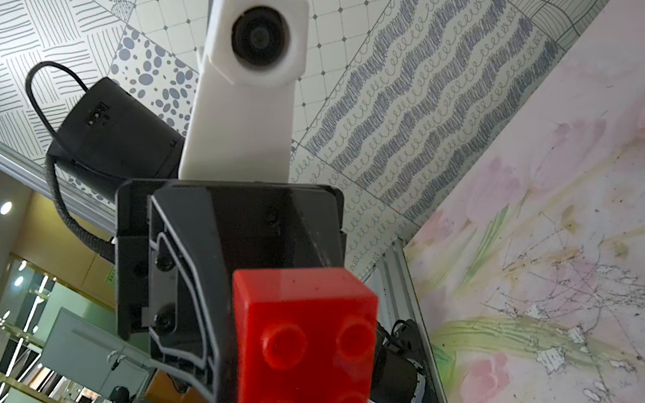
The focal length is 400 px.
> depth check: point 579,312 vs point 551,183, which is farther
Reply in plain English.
Point 551,183 sits farther back.
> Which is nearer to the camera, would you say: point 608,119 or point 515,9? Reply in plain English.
I'd say point 608,119.
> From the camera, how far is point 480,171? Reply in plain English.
647mm or so.
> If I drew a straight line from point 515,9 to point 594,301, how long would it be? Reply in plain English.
It comes to 431mm.
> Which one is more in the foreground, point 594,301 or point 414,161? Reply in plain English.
It looks like point 594,301 is nearer.
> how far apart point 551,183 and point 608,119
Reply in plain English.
Straight line: 85mm.
